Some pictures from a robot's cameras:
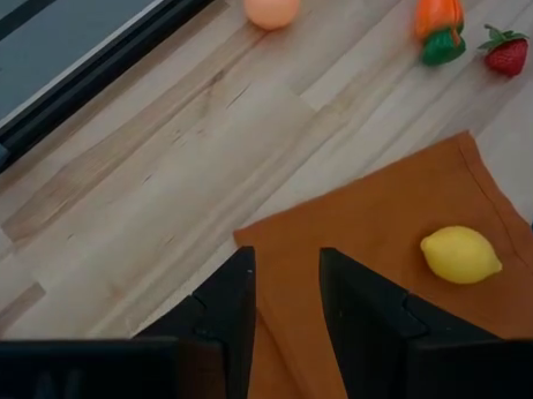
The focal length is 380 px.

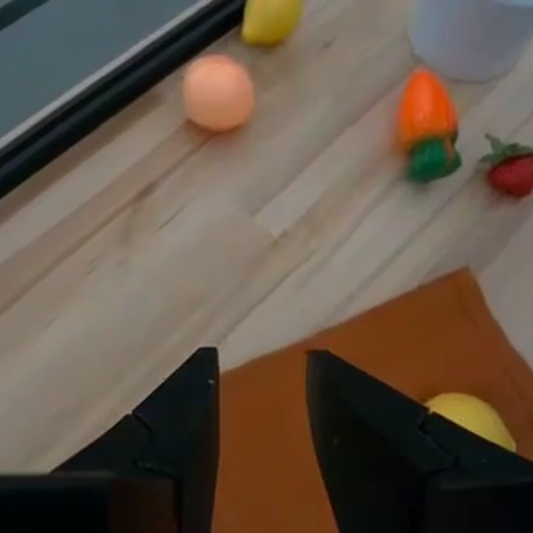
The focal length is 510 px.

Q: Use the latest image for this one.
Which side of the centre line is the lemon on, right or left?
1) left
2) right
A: 2
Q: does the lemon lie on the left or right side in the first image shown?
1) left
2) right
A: 2
